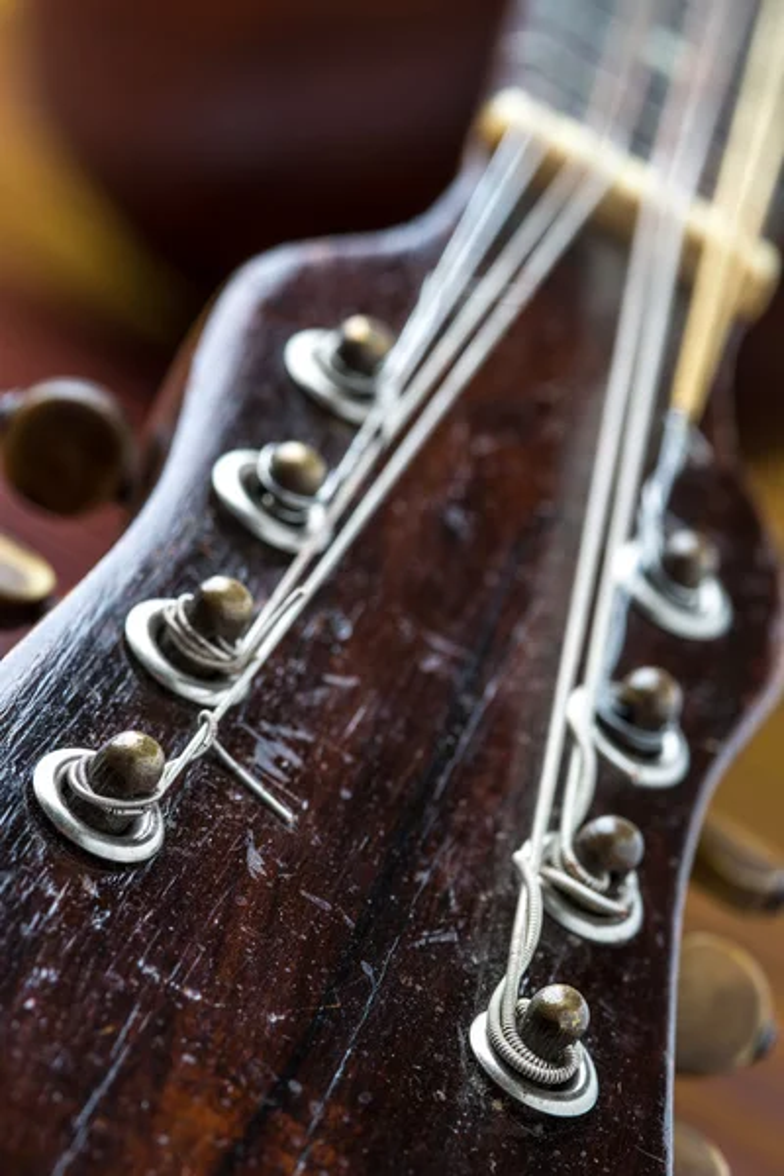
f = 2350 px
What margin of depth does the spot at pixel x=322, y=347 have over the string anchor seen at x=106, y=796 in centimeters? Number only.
7.1

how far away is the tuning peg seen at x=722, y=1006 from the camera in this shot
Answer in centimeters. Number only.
24.6

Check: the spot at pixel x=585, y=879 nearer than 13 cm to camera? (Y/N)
N.

